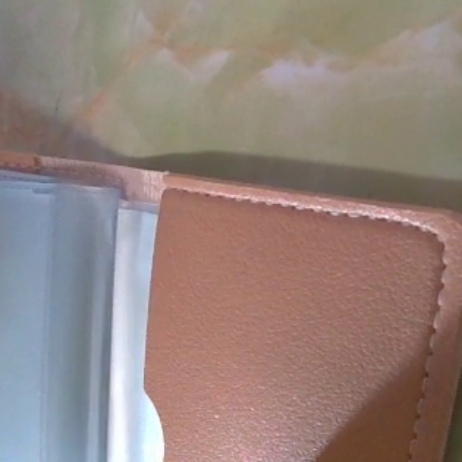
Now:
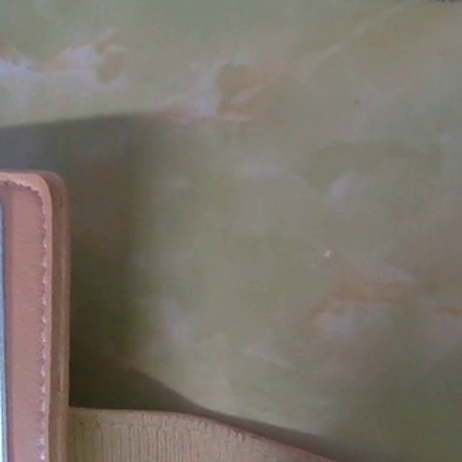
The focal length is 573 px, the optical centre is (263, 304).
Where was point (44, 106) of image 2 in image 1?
[357, 116]
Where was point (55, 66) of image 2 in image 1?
[377, 60]
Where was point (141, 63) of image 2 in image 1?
out of view
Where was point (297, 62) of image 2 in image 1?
out of view
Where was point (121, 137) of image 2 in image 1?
out of view
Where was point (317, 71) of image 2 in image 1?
out of view
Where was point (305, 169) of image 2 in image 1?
out of view
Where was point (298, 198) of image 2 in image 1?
out of view
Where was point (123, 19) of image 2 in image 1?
out of view
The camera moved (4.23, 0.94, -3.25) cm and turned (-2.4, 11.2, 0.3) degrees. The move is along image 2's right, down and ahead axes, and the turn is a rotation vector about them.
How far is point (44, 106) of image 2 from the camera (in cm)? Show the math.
Same point in image 1: (357, 116)
Lens distortion: small
Corrected for the turn = (357, 116) rotated by (2.4, -11.2, -0.3) degrees = (244, 91)
Shift in x = 244 - 44 = 200 px
Pixels from centre = 244 - 263 = -19 px
Depth = (focal length × move right - pixels from centre × move ahead) / shift = (573 × 4.23 - (-19) × (-3.25)) / 200 = (2423.79 - 61.75) / 200 = 2362.04 / 200 = 11.8 cm
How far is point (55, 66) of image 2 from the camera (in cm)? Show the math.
Same point in image 1: (377, 60)
Lens distortion: small
Corrected for the turn = (377, 60) rotated by (2.4, -11.2, -0.3) degrees = (263, 36)
Shift in x = 263 - 55 = 208 px
Pixels from centre = 263 - 263 = 0 px
Depth = (focal length × move right - pixels from centre × move ahead) / shift = (573 × 4.23 - 0 × (-3.25)) / 208 = (2423.79 - 0) / 208 = 2423.79 / 208 = 11.7 cm
